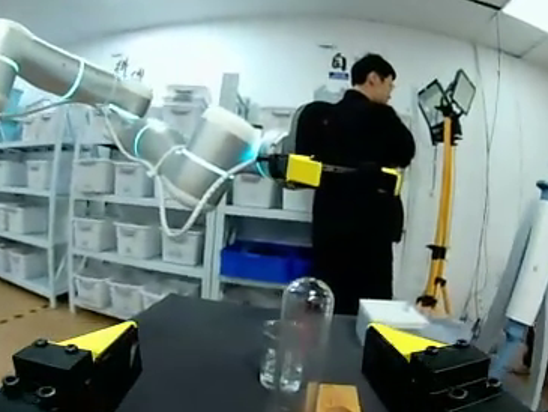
| estimated depth of the spot at pixel <179, 59> | 8.3ft |
| the spot at pixel <27, 57> z-depth | 1.4ft |
| depth reading for the spot at pixel <249, 75> | 8.0ft |
| the spot at pixel <227, 42> z distance from camera | 8.1ft |
| dist the spot at pixel <27, 57> to the spot at pixel <179, 59> | 7.7ft |
